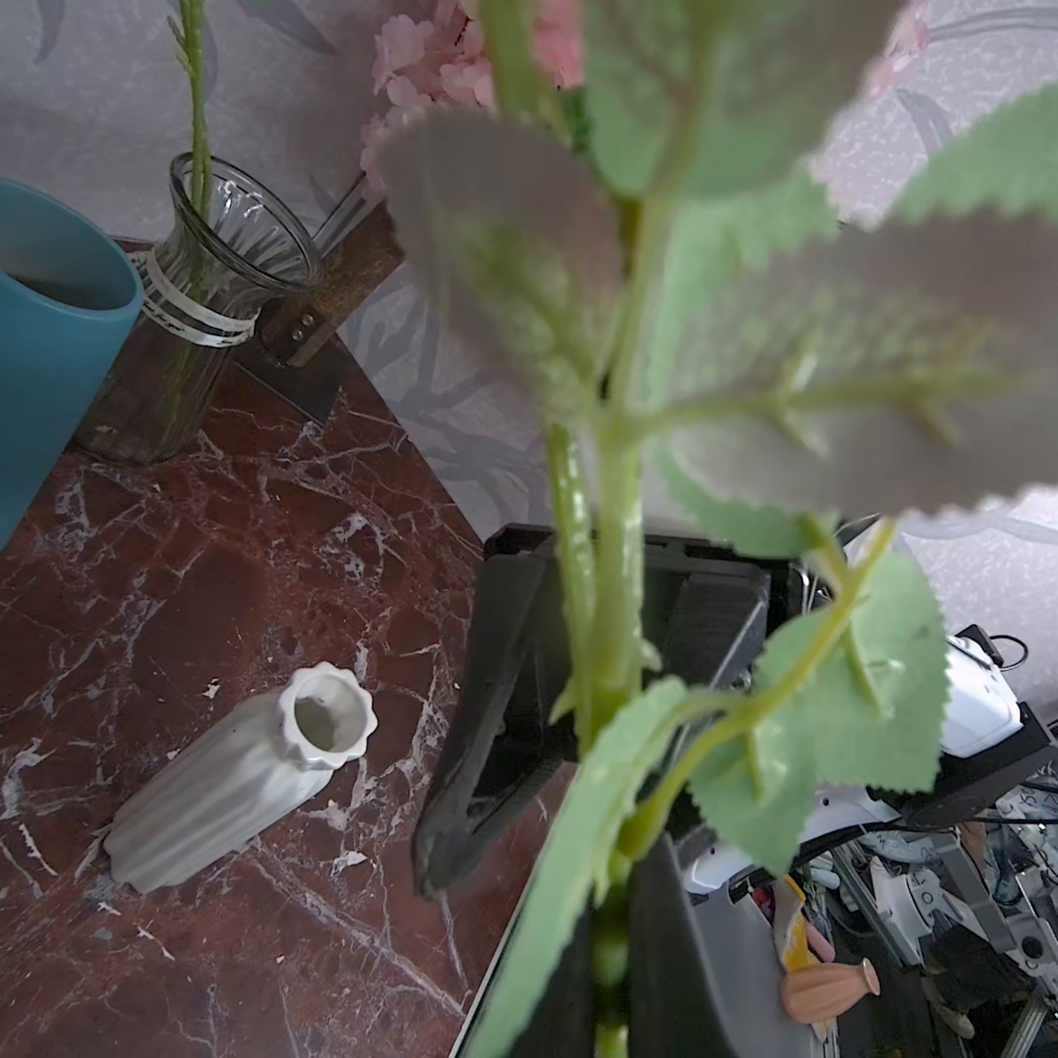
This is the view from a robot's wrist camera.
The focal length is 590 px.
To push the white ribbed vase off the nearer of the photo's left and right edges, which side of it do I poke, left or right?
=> right
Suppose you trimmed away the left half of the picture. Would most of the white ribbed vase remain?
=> no
